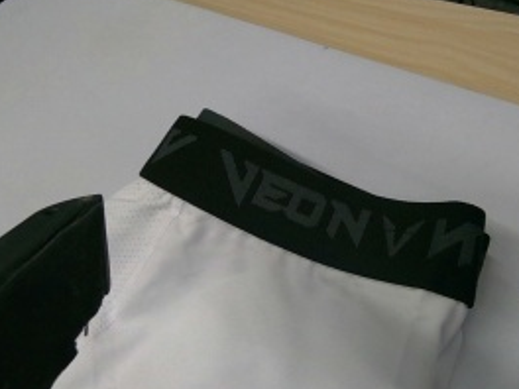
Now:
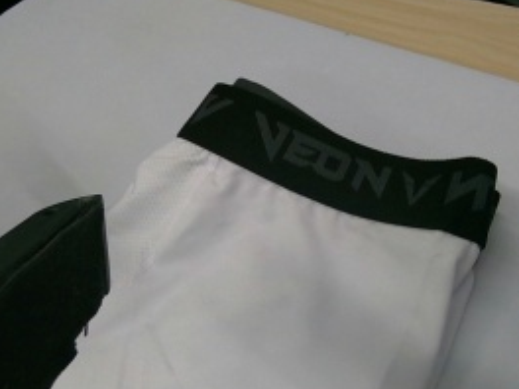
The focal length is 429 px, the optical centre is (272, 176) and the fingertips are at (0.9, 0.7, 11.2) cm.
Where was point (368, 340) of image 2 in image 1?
out of view
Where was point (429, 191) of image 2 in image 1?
[411, 240]
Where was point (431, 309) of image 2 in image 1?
[415, 379]
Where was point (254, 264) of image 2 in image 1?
[223, 319]
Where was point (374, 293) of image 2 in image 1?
[353, 356]
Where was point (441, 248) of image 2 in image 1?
[424, 309]
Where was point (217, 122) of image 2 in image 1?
[180, 162]
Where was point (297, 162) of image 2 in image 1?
[267, 206]
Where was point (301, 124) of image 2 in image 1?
[271, 162]
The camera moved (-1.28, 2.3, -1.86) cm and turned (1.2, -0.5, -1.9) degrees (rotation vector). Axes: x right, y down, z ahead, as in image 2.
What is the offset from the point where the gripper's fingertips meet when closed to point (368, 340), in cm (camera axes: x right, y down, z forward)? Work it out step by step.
In image 1: out of view, so can't triangulate
Depth ≈ 17.0 cm
Right of the camera = (x − centre x) × depth ÷ focal length = (368 − 272) × 17.0 ÷ 429 = 3.8 cm
Down from the camera = (y − centre y) × depth ÷ focal length = (340 − 176) × 17.0 ÷ 429 = 6.5 cm
Offset = (right, down, depth) − fingertips = (3.8, 6.5, 17.0) − (0.9, 0.7, 11.2) = (2.9, 5.8, 5.8) cm
Would closing now pinch that exact spot? no
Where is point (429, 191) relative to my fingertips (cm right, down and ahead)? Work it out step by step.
In image 1: (411, 240)
Lens distortion: small
Corrected for the turn = (411, 240) rotated by (-1.2, 0.5, 1.9) degrees = (413, 254)
Shift in y = 254 − 191 = 63 px
Pixels from centre = 254 − 176 = 78 px
Depth = (focal length × move down − pixels from centre × move ahead) ÷ shift = (429 × 2.3 − 78 × (-1.86)) ÷ 63 = (986.7 − (-145.08)) ÷ 63 = 1131.78 ÷ 63 = 18.0 cm
Right of the camera = (x − centre x) × depth ÷ focal length = (429 − 272) × 18.0 ÷ 429 = 6.6 cm
Down from the camera = (y − centre y) × depth ÷ focal length = (191 − 176) × 18.0 ÷ 429 = 0.6 cm
Offset = (right, down, depth) − fingertips = (6.6, 0.6, 18.0) − (0.9, 0.7, 11.2) = (5.7, -0.1, 6.8) cm
Would closing now pinch that exact spot? no
